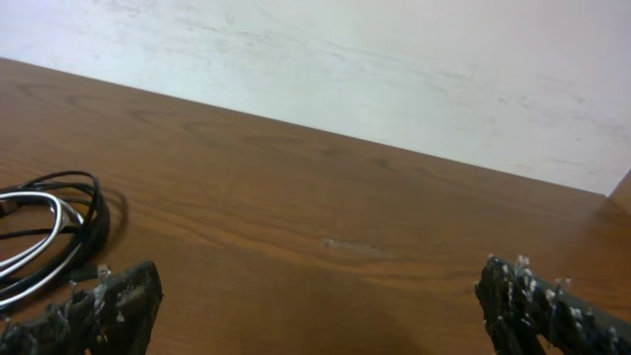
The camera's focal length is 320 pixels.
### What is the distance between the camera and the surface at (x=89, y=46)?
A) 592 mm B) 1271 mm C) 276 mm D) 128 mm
A

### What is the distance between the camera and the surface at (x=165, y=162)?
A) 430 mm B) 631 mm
A

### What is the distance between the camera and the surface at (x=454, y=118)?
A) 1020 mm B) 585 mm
B

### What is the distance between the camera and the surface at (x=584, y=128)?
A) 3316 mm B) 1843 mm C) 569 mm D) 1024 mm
C

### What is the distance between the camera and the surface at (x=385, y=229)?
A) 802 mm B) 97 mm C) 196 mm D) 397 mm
D

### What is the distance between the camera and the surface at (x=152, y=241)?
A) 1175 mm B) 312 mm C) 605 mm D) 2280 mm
B

